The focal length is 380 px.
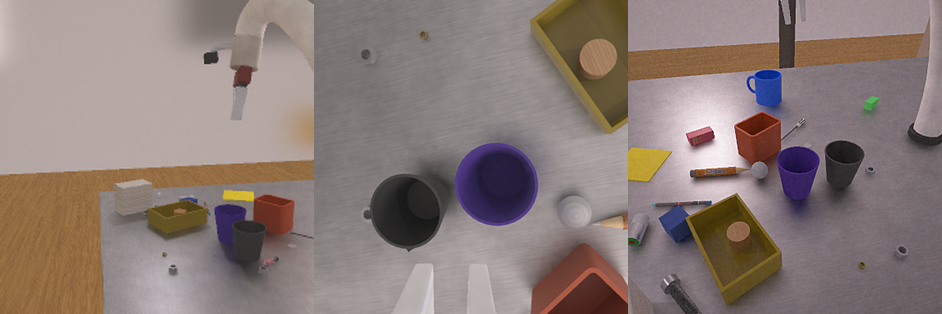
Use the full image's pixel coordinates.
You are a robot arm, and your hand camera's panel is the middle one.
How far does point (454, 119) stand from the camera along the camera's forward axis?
1.524ft

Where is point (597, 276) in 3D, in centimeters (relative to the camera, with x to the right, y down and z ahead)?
(14.9, 14.1, 44.3)

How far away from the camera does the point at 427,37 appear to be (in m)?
0.463

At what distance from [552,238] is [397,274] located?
7.98 inches

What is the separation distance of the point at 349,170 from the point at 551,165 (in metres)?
0.255

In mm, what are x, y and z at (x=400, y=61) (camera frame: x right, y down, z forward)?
(-87, -118, 472)

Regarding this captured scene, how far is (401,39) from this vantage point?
1.542 ft

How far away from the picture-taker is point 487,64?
45.3cm

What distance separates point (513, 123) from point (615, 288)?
0.209 metres

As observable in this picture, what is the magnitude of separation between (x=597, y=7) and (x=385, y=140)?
0.297 meters

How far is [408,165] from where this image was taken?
0.479 meters

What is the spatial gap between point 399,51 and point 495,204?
22.1 cm

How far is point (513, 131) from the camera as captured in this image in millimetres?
452

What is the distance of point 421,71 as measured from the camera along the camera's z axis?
0.468 meters

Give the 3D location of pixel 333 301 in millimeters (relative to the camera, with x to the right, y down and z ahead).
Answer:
(-182, 192, 511)

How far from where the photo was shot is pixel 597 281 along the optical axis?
0.443m

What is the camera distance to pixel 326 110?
1.623 ft
